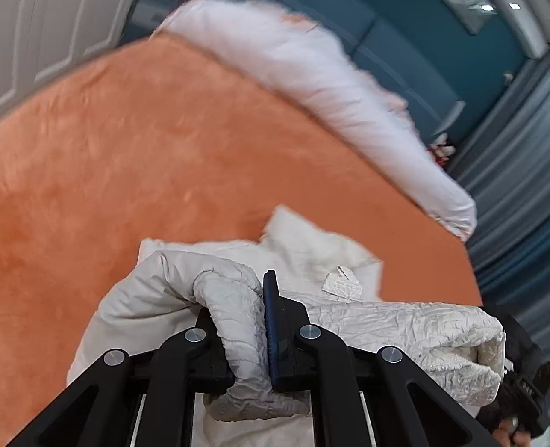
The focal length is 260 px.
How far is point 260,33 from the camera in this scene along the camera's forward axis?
0.71m

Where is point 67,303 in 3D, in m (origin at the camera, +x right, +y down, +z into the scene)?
(-0.208, 0.084, 0.198)

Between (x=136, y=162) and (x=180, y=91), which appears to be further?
(x=180, y=91)

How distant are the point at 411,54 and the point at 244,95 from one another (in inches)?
58.15

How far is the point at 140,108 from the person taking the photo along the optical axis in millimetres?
421

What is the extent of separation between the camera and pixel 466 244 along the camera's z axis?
1560mm

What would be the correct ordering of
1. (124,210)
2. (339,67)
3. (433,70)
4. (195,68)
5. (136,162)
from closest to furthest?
(124,210)
(136,162)
(195,68)
(339,67)
(433,70)

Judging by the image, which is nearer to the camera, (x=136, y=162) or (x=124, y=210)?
(x=124, y=210)

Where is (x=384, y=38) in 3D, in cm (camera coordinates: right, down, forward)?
(75.5, -120.2, 132.2)

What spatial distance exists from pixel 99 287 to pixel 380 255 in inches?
22.39

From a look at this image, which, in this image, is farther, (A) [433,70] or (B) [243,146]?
(A) [433,70]

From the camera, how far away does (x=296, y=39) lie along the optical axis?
75.5 cm

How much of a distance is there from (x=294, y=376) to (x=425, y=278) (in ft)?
2.49

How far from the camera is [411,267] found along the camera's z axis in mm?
657

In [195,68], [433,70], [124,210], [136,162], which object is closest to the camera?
[124,210]

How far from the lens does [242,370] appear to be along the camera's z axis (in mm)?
72

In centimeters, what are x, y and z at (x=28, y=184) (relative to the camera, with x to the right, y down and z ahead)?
(-31.0, -4.8, 22.3)

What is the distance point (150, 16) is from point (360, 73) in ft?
4.33

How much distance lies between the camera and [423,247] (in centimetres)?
79.4

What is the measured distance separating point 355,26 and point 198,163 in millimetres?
1577

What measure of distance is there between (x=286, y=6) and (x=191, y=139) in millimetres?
1393

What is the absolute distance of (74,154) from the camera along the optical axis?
0.29 meters

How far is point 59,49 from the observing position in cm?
72.6
